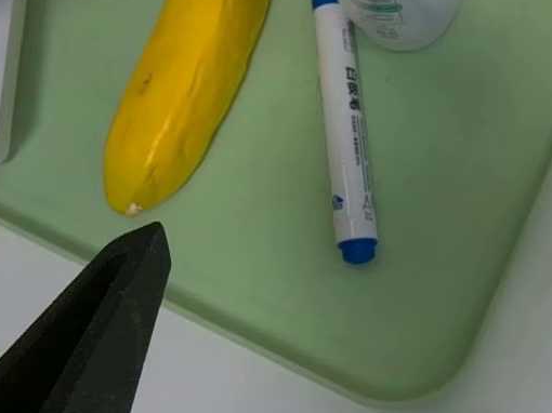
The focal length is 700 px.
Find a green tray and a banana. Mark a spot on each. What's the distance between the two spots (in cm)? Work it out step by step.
Green tray: at (471, 101), depth ≈ 28.5 cm
Banana: at (192, 66), depth ≈ 27.7 cm
Difference in the image plane ≈ 11.2 cm
Depth difference = 28.5 − 27.7 = 0.8 cm
Straight-line distance = √(difference in the image plane² + depth difference²) = √(11.2² + 0.8²) = 11.2 cm
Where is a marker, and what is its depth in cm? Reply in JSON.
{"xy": [341, 95], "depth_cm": 28.2}
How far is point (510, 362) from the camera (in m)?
0.27
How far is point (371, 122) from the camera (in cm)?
29.3
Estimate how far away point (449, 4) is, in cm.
27.6
